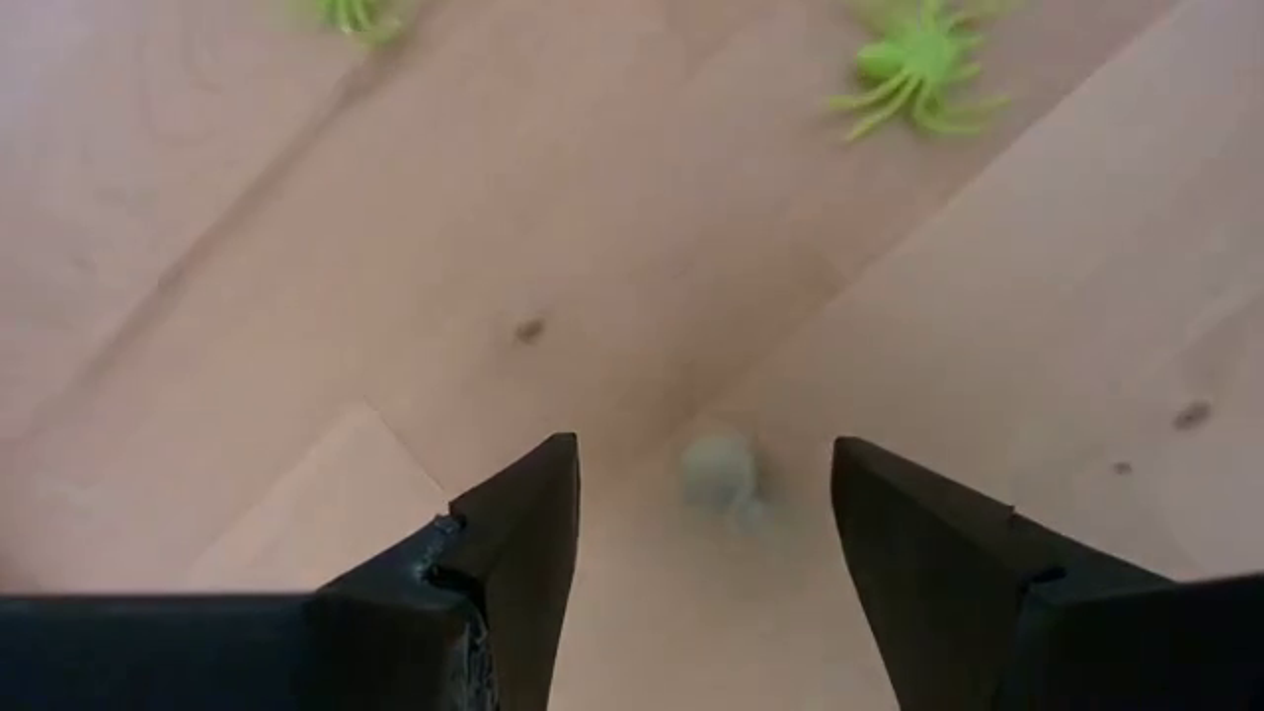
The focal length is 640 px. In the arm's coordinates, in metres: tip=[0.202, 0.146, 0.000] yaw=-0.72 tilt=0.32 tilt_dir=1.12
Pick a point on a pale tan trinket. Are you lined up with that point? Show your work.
Pale tan trinket: pixel (715, 471)
Where the gripper would land: (696, 460)
Error right in the picture ≈ 0.004 m
Error up in the picture ≈ -0.002 m
Picture right, in the arm's axes = (cos(yaw), sin(yaw)) = (cos(-0.72), sin(-0.72)) = (0.752, -0.659)
Picture up, in the arm's axes = (-sin(yaw), cos(yaw)) = (0.659, 0.752)
Move = error right · picture right + error up · picture up = 0.004 · (0.752, -0.659) + (-0.002) · (0.659, 0.752) = (0.002, -0.004) m
New position = tip + move = (0.202, 0.146) + (0.002, -0.004) = (0.204, 0.142) m
Distance to move = √(0.002² + (-0.004)²) = 0.004 m
Lined up (within 0.02 m)? 0.004 < 0.02, so yes
